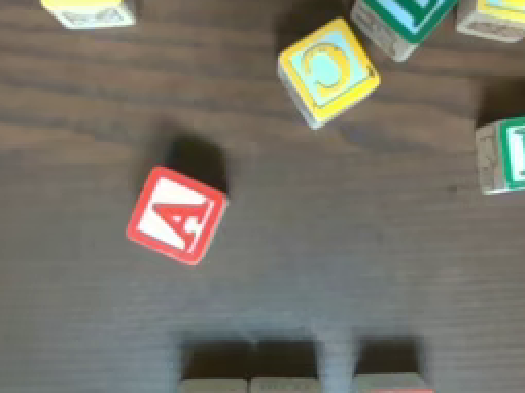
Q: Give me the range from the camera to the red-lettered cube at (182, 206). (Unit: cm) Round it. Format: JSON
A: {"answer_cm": 25}
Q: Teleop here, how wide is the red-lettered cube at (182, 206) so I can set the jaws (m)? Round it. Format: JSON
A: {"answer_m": 0.03}
